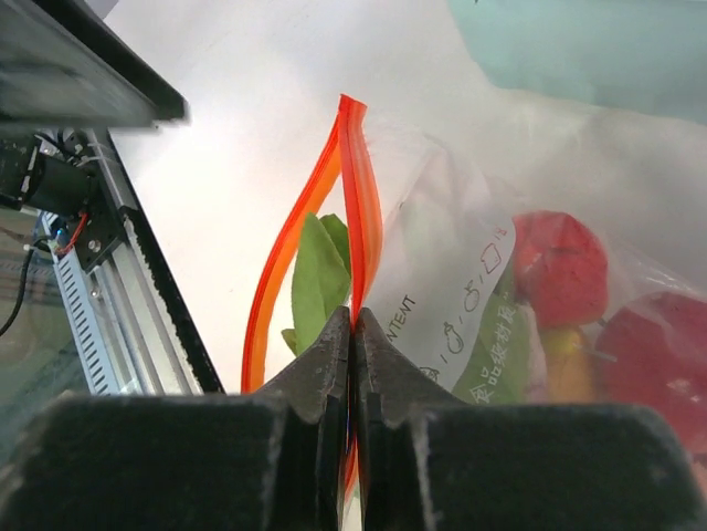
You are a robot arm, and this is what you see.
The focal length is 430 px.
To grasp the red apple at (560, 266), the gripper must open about 5.6 centimetres.
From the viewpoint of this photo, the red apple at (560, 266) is 27.8 centimetres away.
